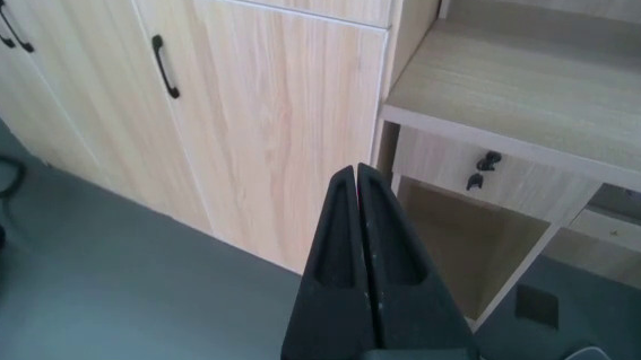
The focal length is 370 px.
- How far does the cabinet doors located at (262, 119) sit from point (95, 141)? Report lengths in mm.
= 564
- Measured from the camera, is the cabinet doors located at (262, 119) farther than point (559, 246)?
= no
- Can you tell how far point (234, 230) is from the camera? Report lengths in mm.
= 988
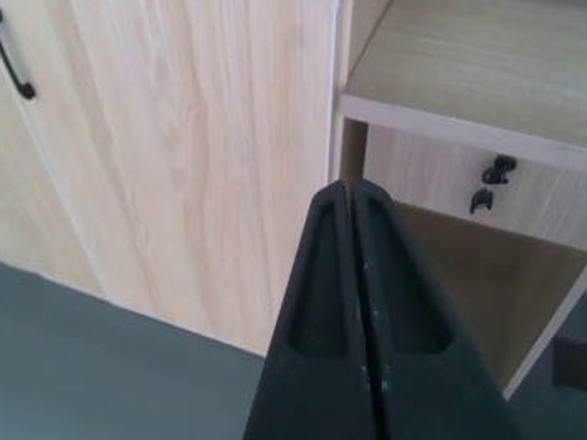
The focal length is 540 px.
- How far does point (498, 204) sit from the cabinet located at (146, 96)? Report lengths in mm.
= 415
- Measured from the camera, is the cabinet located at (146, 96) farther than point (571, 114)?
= yes
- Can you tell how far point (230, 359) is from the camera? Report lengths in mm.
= 1024
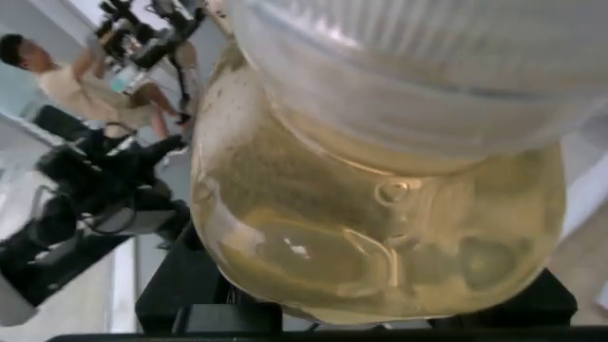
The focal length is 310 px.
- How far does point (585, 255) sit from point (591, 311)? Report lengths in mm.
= 65
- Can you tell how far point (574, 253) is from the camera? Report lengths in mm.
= 374
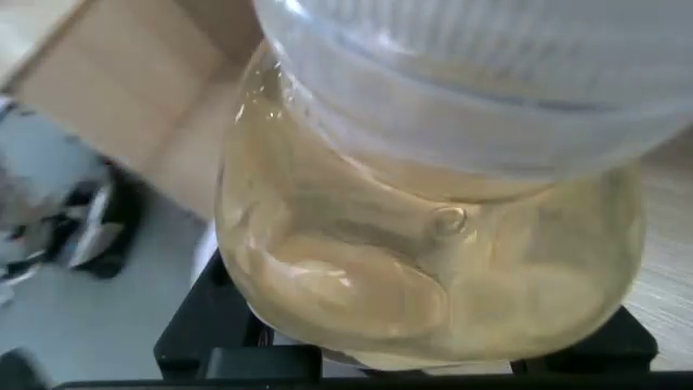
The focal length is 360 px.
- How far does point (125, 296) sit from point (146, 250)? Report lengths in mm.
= 198
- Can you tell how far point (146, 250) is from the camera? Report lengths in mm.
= 1514
